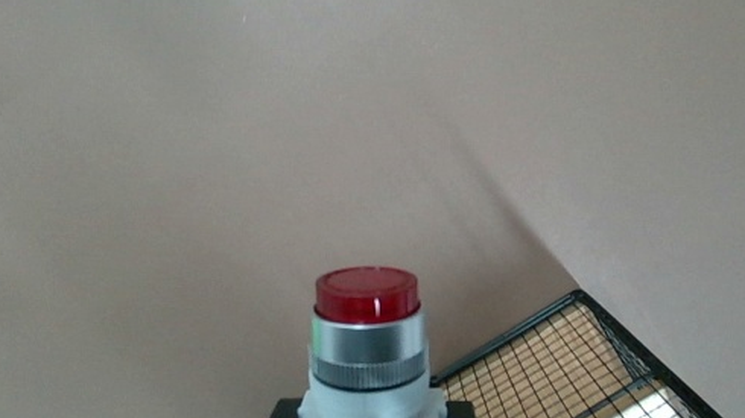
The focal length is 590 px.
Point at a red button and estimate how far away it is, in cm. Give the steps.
Pixel: (367, 294)
Endpoints: (317, 294), (417, 294)
Size in the image = 417 − 317 = 100 px
Actual size ≈ 2.2 cm
Distance from the camera = focal length × actual size ÷ size in the image = 590 × 2.2 ÷ 100 = 13.0 cm
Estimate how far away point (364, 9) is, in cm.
45.1
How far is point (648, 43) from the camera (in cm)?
46.8
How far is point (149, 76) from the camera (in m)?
0.45
